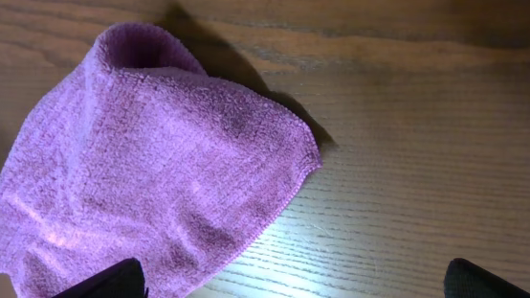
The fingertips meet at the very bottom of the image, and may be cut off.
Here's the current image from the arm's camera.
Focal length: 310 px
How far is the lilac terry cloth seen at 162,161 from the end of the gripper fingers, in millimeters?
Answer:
143 millimeters from the fingertips.
